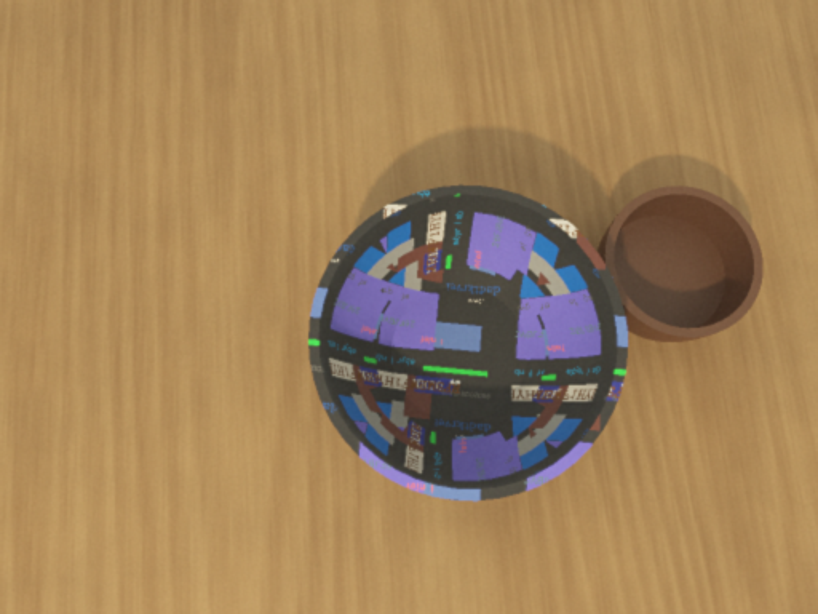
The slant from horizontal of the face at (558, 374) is 51°.
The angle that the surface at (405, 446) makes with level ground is 58°.
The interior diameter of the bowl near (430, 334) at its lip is 141 millimeters.
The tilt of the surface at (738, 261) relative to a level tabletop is 87°.
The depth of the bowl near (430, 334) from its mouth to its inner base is 57 millimeters.
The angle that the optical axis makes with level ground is 78°.
